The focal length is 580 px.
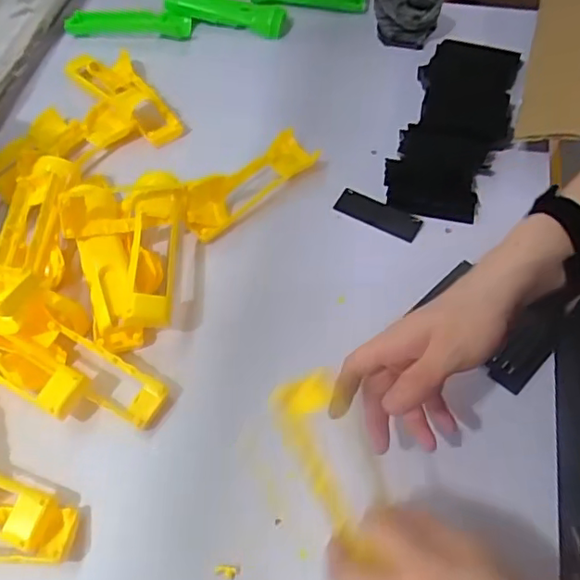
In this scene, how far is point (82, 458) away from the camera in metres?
0.483

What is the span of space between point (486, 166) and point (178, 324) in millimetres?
370

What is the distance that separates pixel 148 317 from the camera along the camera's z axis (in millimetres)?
496

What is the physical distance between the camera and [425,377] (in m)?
0.360

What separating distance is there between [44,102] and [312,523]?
643 millimetres

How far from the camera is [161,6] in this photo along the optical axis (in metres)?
0.822

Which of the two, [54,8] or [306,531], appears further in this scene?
[54,8]

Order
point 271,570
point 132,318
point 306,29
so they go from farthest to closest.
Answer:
1. point 306,29
2. point 132,318
3. point 271,570

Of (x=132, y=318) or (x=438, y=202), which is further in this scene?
(x=438, y=202)

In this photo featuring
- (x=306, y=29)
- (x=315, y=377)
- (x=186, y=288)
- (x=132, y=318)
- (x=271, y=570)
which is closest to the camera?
(x=315, y=377)

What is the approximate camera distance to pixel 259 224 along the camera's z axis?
61.4 centimetres

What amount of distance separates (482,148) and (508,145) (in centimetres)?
3.1

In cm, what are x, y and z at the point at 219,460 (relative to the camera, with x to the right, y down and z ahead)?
(-6.0, 14.6, 49.1)

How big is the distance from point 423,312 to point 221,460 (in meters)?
0.223

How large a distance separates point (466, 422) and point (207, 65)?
1.966 feet

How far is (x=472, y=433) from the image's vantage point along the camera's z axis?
0.475m

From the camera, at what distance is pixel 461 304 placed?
37.7cm

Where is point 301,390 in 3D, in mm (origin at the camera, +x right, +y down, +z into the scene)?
(8, 67, 382)

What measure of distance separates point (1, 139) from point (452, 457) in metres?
0.607

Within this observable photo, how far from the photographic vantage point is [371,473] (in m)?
0.375

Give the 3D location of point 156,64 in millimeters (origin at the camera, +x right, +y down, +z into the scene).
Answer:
(-180, -304, 789)

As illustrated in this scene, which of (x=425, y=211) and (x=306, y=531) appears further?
(x=425, y=211)

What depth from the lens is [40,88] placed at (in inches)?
30.00
